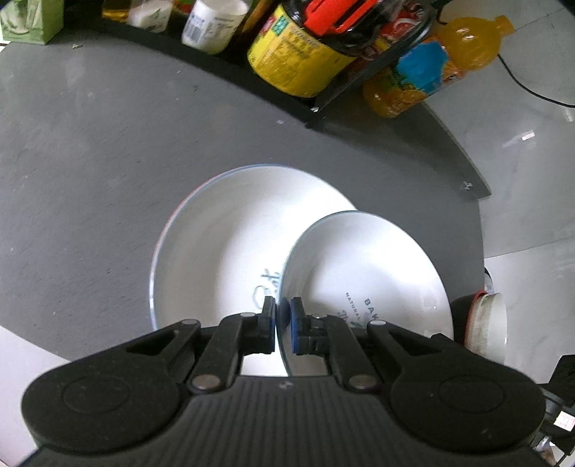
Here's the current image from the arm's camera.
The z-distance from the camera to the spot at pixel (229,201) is 8 inches.
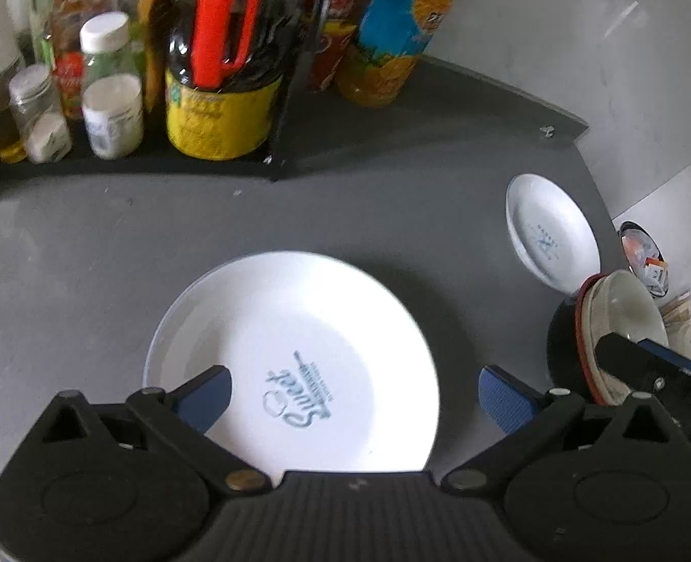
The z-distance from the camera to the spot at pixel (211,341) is 11 inches.
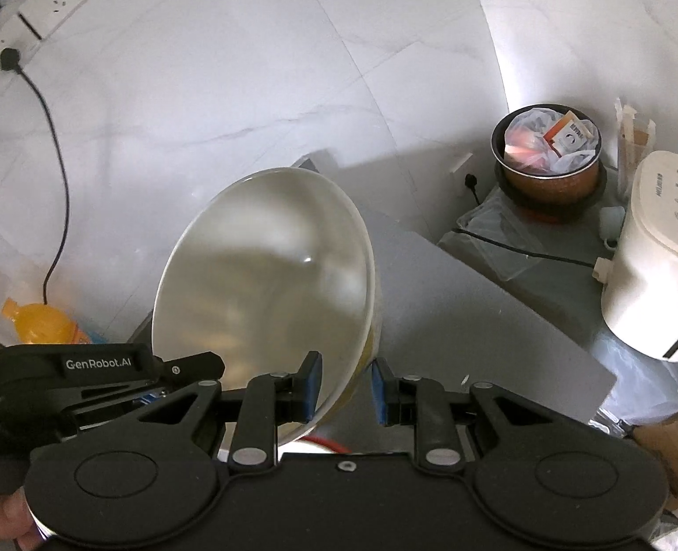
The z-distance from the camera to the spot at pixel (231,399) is 3 inches.
